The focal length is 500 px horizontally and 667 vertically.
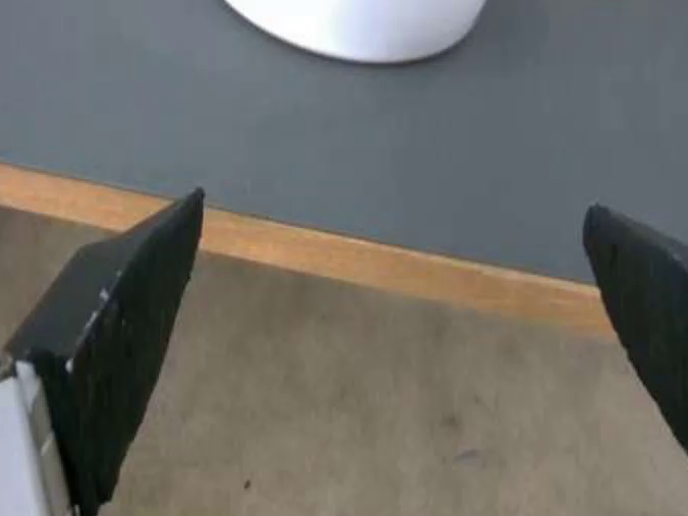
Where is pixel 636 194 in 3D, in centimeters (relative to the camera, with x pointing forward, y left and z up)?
(25.5, -15.3, 2.5)

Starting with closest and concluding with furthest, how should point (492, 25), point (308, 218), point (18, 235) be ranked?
point (308, 218), point (492, 25), point (18, 235)

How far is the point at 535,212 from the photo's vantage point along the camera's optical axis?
0.24 metres

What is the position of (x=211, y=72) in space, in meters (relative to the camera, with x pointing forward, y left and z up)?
(0.244, 0.066, 0.069)

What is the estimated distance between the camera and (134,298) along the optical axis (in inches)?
3.65

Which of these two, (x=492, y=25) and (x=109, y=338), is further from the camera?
(x=492, y=25)

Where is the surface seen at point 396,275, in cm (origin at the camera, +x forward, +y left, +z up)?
(22.3, -2.3, -0.6)

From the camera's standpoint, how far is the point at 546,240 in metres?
0.23

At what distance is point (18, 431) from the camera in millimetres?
68

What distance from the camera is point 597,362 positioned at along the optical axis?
1130mm

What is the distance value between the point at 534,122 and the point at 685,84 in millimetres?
137

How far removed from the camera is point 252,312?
103.5 centimetres

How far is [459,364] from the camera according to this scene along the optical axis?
106.0cm

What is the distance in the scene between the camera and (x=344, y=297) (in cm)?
109.8

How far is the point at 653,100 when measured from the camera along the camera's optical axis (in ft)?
1.00

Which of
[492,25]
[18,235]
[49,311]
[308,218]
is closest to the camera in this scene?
[49,311]

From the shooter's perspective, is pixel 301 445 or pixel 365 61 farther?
pixel 301 445

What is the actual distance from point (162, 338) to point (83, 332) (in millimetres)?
25

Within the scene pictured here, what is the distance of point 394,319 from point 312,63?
855 millimetres

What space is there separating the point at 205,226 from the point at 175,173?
21 mm

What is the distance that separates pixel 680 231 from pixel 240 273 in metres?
0.93

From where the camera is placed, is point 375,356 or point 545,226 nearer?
point 545,226

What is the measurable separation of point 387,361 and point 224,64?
83.3 cm
